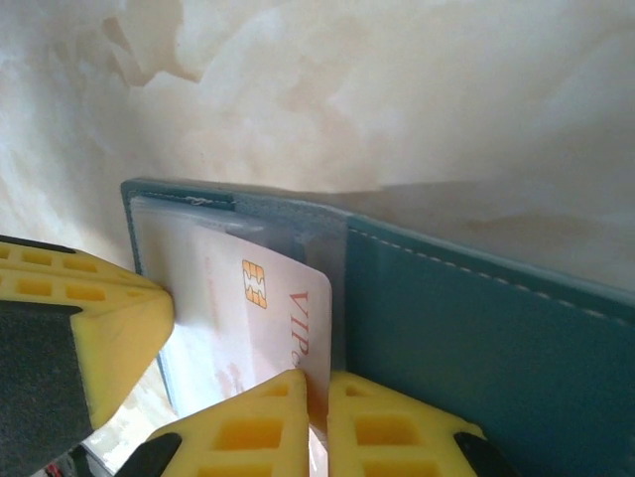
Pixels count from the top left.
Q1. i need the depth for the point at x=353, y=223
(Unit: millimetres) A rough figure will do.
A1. 85 millimeters

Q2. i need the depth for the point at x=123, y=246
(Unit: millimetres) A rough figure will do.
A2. 163 millimeters

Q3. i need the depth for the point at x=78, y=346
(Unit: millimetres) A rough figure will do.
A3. 96 millimeters

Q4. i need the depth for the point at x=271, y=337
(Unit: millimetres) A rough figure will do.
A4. 103 millimeters

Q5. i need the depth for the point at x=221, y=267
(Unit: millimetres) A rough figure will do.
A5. 109 millimeters

